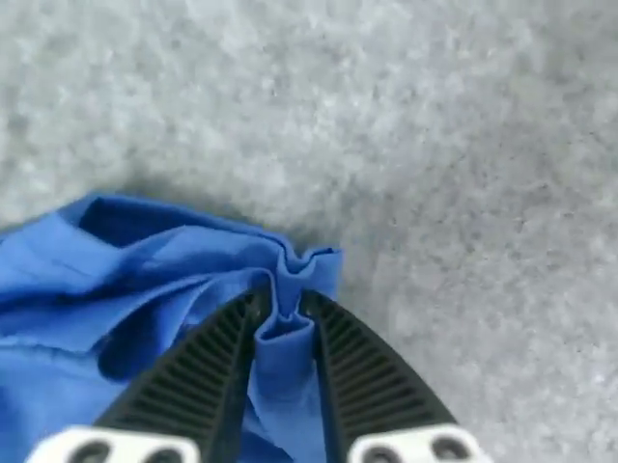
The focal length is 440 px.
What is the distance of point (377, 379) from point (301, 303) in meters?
0.038

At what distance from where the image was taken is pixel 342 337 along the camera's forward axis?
11.0 cm

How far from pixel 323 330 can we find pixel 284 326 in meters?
0.017

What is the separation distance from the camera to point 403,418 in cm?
8.6

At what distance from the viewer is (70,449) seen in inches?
2.77

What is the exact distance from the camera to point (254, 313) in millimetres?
121

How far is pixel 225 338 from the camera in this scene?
0.351 ft

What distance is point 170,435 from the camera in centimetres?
8.0

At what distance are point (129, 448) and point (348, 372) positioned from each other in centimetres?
4.7

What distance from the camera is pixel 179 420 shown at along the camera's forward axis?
84mm

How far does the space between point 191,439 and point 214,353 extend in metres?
0.024

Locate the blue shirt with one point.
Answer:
(135, 281)

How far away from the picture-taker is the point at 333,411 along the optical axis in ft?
0.296

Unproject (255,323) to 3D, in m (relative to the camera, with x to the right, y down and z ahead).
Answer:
(-0.014, 0.026, 0.120)

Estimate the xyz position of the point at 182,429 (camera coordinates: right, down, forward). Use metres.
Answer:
(-0.023, 0.038, 0.082)
